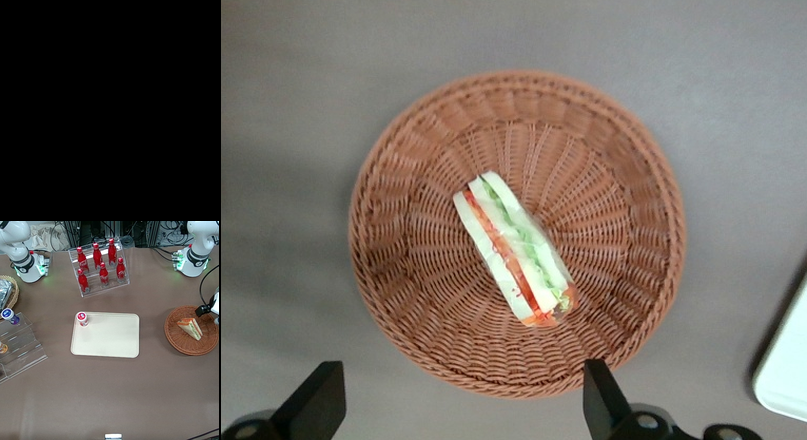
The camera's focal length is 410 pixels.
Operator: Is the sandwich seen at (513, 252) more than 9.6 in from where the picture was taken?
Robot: Yes
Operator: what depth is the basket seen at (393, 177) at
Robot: Approximately 14.3 in
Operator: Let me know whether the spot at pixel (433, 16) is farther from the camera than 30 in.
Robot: No
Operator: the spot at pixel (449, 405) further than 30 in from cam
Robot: No
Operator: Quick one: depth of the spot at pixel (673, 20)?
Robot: Approximately 14.2 in
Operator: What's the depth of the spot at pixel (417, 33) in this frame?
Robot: Approximately 14.7 in
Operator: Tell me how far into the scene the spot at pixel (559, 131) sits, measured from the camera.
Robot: Approximately 14.8 in
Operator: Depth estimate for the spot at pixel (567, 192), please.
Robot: Approximately 15.0 in
